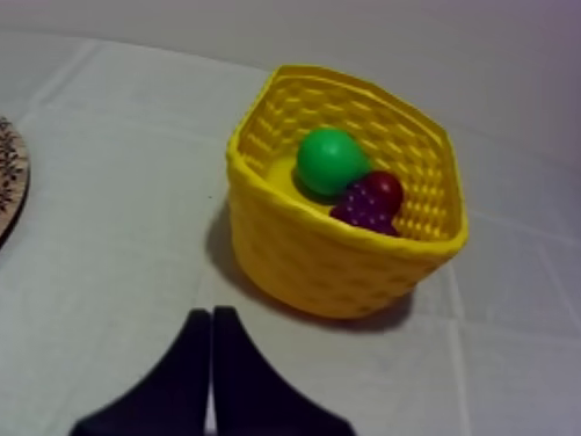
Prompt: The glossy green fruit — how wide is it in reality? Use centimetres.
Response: 6.5 centimeters

